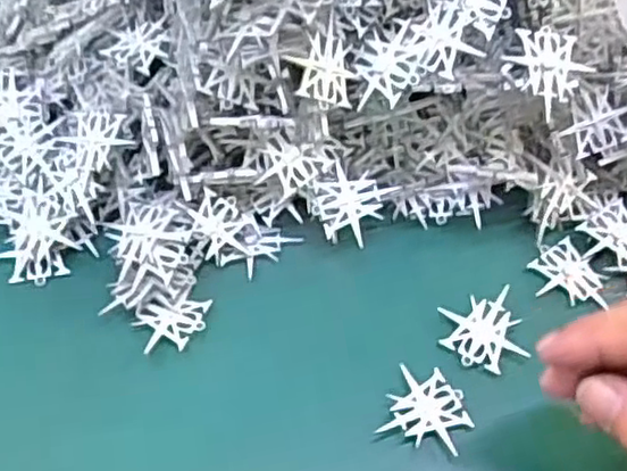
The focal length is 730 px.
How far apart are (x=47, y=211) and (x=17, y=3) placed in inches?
4.50

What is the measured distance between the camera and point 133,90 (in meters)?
0.34

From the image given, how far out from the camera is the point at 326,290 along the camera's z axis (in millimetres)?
339

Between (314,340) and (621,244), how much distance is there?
0.495 feet

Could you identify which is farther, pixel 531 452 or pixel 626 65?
pixel 626 65

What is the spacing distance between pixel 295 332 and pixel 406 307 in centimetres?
5.1

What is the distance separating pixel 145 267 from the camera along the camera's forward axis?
327 mm

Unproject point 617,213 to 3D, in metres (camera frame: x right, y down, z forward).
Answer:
(0.145, -0.011, 0.355)

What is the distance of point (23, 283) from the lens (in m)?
0.34

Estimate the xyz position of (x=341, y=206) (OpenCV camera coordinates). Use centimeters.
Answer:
(1.3, -1.3, 33.6)

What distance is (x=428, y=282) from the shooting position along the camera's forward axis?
1.115 feet

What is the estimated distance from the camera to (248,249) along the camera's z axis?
0.35 meters

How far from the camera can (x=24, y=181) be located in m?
0.34

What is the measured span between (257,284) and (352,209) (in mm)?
57

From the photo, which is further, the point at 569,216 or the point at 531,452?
the point at 569,216

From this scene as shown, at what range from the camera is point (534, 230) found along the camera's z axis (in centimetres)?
35.6

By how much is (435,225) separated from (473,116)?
55 mm

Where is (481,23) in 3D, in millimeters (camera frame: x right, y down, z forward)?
(70, -89, 309)

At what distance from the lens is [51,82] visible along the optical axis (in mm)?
362

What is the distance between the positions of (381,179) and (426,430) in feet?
0.39
